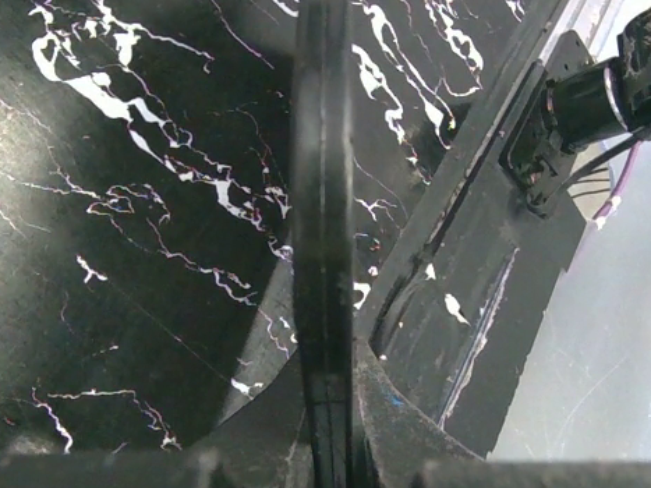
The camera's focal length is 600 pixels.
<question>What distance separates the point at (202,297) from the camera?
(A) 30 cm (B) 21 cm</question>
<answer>A</answer>
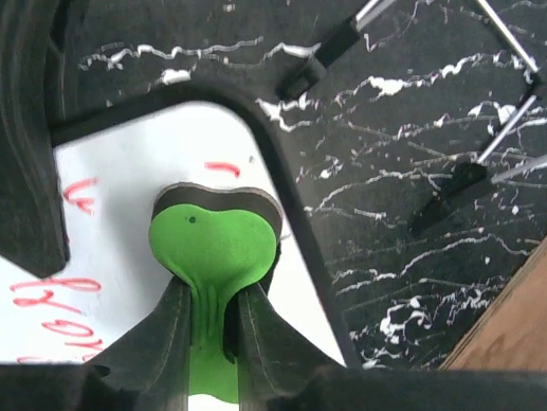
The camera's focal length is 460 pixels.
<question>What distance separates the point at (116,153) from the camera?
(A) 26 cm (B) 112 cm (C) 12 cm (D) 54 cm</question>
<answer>C</answer>
